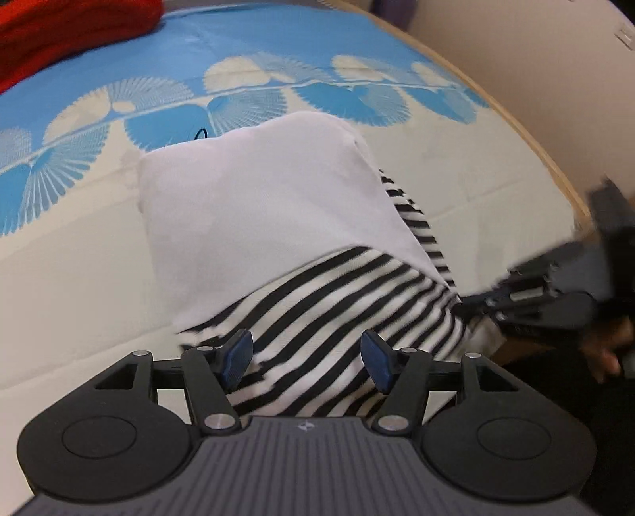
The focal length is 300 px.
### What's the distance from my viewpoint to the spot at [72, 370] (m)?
Roughly 0.175 m.

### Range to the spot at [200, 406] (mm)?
Approximately 64 mm.

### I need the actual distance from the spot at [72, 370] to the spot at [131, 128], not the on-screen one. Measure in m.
approx 0.324 m

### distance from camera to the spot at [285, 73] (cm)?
Estimated at 47.7 cm.

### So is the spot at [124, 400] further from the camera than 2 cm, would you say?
yes

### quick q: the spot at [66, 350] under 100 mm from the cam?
no

